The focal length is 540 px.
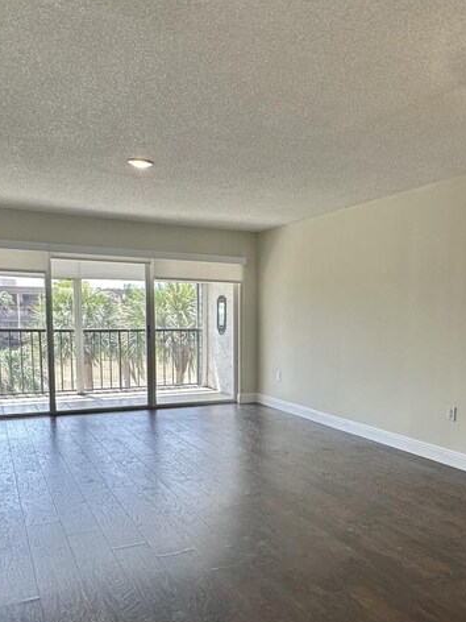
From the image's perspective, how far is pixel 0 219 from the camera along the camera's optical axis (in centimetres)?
678

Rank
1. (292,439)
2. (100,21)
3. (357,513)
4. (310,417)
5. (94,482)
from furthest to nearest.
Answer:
(310,417)
(292,439)
(94,482)
(357,513)
(100,21)

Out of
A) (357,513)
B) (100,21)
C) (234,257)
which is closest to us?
(100,21)

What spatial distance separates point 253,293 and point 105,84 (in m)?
5.01

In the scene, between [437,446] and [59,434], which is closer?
[437,446]

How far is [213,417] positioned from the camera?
6.73m

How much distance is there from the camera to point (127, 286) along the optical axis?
7.83m

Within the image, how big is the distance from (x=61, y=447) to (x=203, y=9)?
4.21 metres

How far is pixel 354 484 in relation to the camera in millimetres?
4016

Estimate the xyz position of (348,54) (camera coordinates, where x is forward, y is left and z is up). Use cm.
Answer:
(254, -53, 113)

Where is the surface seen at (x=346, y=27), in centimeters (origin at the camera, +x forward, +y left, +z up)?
(230, -47, 113)

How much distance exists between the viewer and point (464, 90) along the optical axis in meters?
2.82

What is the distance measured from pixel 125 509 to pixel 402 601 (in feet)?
6.46

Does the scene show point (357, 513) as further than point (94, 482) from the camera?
No

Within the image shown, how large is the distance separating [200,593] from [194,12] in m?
2.48

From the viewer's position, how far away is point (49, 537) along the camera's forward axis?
316 centimetres

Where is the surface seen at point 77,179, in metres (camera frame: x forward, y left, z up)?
(5.21, 1.34, 1.12)

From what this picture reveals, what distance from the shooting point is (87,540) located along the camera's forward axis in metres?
3.09

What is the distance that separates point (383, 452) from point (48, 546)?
3122 millimetres

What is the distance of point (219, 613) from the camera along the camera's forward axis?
7.43 feet

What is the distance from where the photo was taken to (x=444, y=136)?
3.54 m

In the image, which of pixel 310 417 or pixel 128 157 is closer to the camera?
pixel 128 157

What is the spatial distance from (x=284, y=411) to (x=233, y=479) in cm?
297
